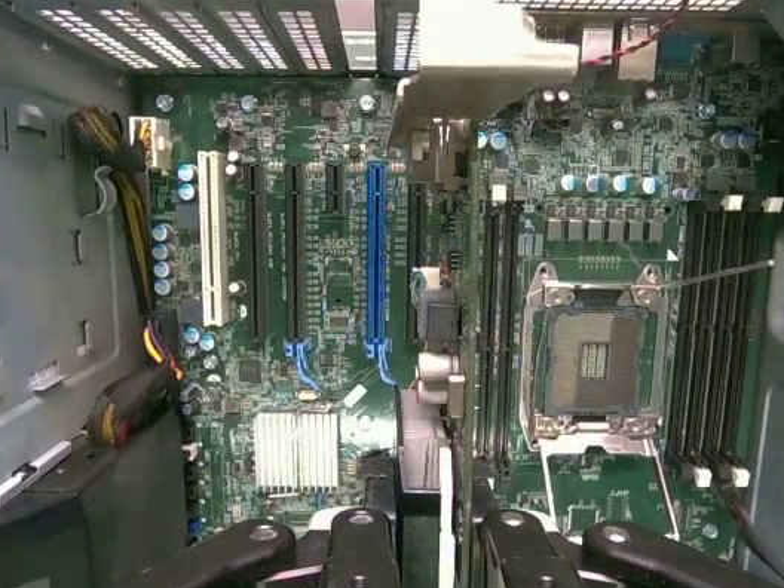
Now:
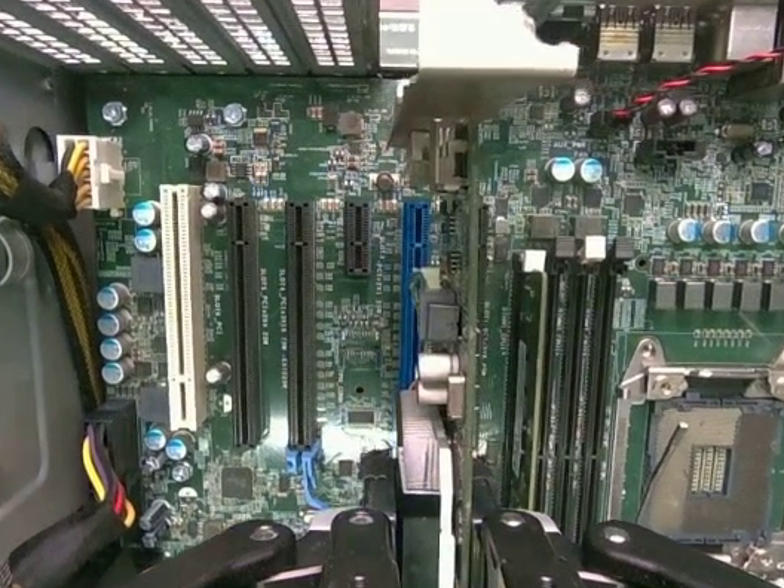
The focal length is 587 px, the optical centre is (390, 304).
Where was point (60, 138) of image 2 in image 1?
[131, 119]
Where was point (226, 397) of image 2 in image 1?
[242, 307]
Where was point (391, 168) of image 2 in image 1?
[359, 140]
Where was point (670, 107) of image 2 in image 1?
[551, 96]
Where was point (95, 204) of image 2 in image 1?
[154, 164]
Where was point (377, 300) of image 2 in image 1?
[350, 235]
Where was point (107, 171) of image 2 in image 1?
[162, 141]
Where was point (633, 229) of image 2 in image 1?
[531, 183]
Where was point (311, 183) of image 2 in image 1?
[302, 151]
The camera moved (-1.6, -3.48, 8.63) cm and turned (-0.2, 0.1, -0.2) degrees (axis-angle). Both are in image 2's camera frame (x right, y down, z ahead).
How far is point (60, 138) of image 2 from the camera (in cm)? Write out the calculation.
Match in image 1: (131, 119)
Lens distortion: small
With the camera's turn undone = (131, 119) rotated by (0.2, -0.1, 0.2) degrees = (130, 116)
Disparity in x = 130 − 60 = 70 px
Pixels from centre = 130 − 390 = -260 px
Depth = (focal length × move right − pixels from centre × move ahead) ÷ disparity = (587 × (-1.6) − (-260) × 8.63) ÷ 70 = (-939.2 − (-2243.8)) ÷ 70 = 1304.6 ÷ 70 = 18.6 cm
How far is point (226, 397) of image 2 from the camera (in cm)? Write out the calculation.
Match in image 1: (242, 307)
Lens distortion: small
With the camera's turn undone = (242, 307) rotated by (0.2, -0.1, 0.2) degrees = (241, 304)
Disparity in y = 304 − 397 = -93 px
Pixels from centre = 304 − 304 = 0 px
Depth = (focal length × move down − pixels from centre × move ahead) ÷ disparity = (587 × (-3.48) − 0 × 8.63) ÷ (-93) = (-2042.76 − 0) ÷ (-93) = -2042.76 ÷ (-93) = 22.0 cm
